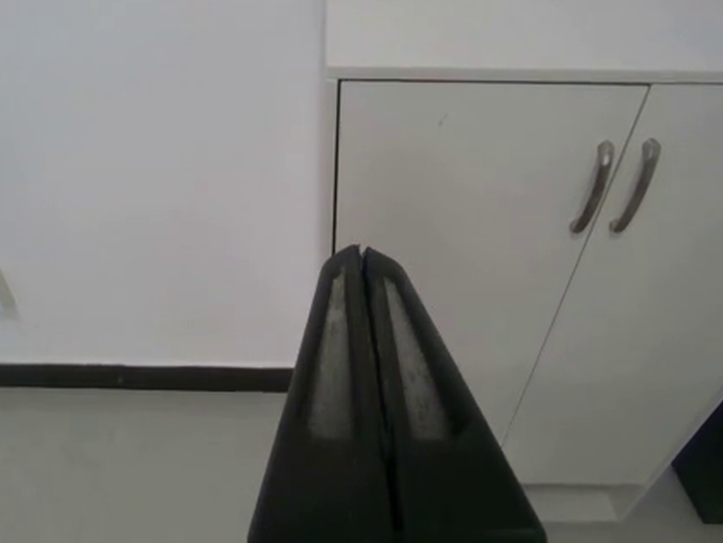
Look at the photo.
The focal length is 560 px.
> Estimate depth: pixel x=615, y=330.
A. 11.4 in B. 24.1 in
B. 24.1 in
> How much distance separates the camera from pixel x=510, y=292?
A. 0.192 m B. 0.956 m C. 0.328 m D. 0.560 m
D. 0.560 m
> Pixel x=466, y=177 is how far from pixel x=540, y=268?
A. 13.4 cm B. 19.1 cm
A. 13.4 cm
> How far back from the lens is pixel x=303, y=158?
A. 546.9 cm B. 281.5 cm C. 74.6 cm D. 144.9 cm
C. 74.6 cm
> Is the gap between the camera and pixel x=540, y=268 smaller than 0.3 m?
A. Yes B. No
B. No
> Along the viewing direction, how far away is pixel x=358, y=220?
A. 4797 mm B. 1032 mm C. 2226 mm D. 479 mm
D. 479 mm
